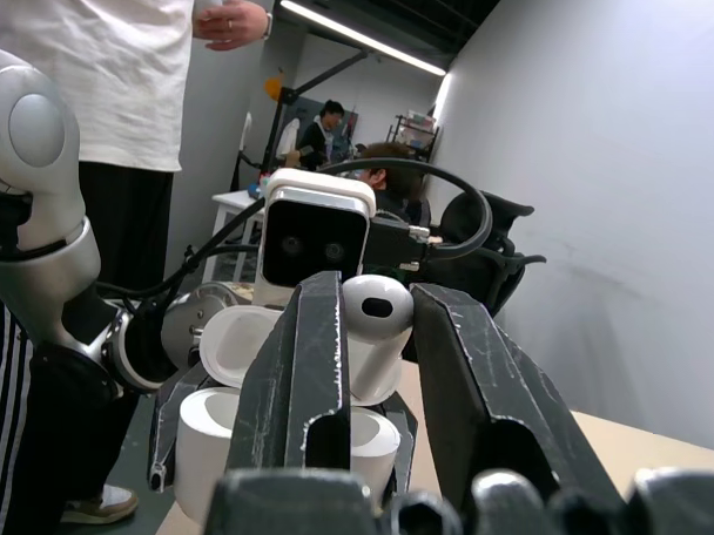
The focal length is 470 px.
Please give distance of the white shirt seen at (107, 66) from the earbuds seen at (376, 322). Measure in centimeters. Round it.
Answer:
~86 centimetres.
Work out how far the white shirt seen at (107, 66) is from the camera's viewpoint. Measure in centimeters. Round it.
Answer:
~76 centimetres.
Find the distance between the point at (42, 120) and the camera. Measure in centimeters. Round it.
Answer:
~23 centimetres.
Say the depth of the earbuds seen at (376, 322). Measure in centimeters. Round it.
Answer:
~10 centimetres.
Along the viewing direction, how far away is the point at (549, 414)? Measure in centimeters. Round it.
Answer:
~6 centimetres.
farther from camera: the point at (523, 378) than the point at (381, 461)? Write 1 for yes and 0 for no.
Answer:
0
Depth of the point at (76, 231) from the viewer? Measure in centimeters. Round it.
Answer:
~29 centimetres.
